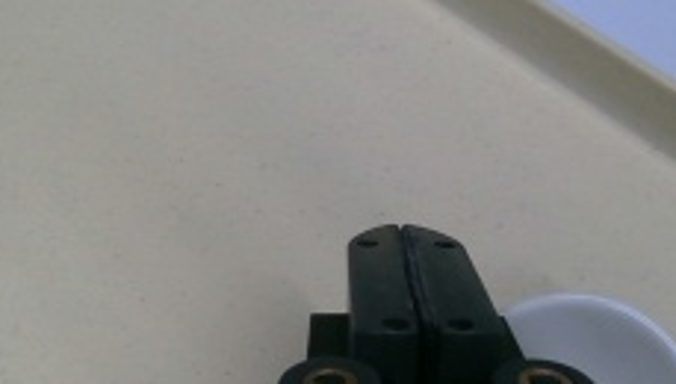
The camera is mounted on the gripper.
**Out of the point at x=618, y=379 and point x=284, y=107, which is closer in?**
The point at x=618, y=379

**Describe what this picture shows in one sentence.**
A black robotic gripper with its jaws closed is seen above a speckled beige surface, with part of a round, pale object beside it.

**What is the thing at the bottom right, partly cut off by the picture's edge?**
A round, whitish dish-like object

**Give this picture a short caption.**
Closed black gripper over a pale countertop

